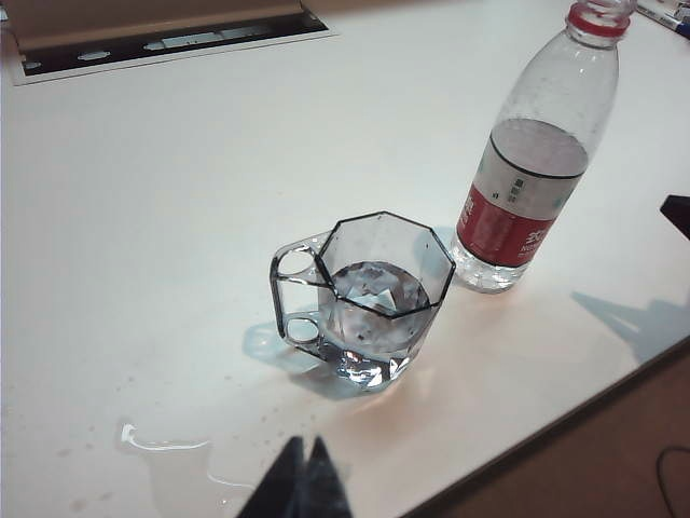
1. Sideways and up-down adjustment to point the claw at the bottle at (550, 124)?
right 5.1 in / up 0.2 in
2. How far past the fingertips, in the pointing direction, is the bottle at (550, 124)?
9.6 in
